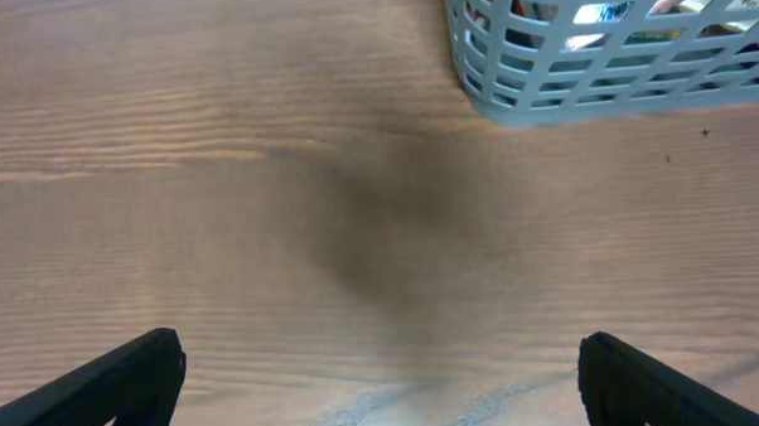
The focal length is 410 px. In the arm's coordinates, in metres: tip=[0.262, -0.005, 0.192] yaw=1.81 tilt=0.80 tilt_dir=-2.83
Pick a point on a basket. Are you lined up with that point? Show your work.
Basket: at (555, 67)
Going straight down, the gripper lands at: (400, 354)
Gap right in the image ≈ 0.095 m
Gap up in the image ≈ 0.159 m
Image right, in the arm's axes = (cos(yaw), sin(yaw)) = (cos(1.81), sin(1.81)) = (-0.237, 0.972)
Image up, in the arm's axes = (-sin(yaw), cos(yaw)) = (-0.972, -0.237)
Move = gap right × image right + gap up × image up = 0.095 × (-0.237, 0.972) + 0.159 × (-0.972, -0.237) = (-0.177, 0.055) m
Goal = tip + move = (0.262, -0.005) + (-0.177, 0.055) = (0.085, 0.050) m
Distance to move = √((-0.177)² + 0.055²) = 0.185 m
Lined up (within 0.02 m)? 0.185 ≥ 0.02, so no
